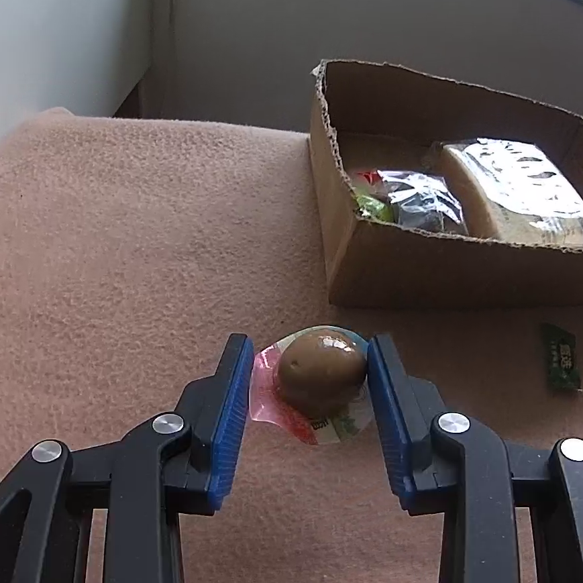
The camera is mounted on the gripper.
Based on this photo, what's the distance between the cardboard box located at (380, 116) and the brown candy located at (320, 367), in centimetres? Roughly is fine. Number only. 24
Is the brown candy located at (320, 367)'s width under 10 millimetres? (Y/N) N
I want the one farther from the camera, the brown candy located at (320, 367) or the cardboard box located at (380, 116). cardboard box
